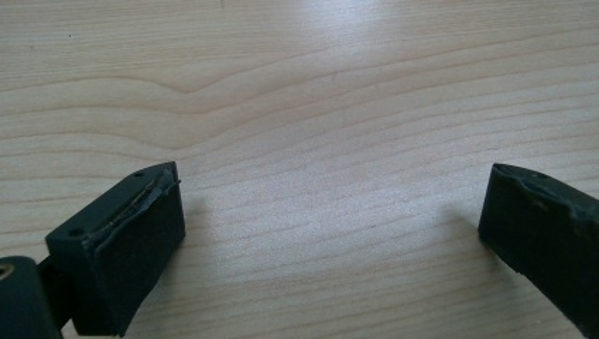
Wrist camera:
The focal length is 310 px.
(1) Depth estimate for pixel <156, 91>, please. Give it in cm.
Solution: 14.1 cm
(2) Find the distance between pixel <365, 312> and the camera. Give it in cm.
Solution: 10.3 cm
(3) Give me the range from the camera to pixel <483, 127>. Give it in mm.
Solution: 132 mm
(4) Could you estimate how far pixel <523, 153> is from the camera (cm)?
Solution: 12.7 cm
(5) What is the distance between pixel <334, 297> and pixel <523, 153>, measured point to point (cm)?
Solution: 9.9 cm
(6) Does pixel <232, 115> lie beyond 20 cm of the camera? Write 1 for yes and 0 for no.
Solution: 0
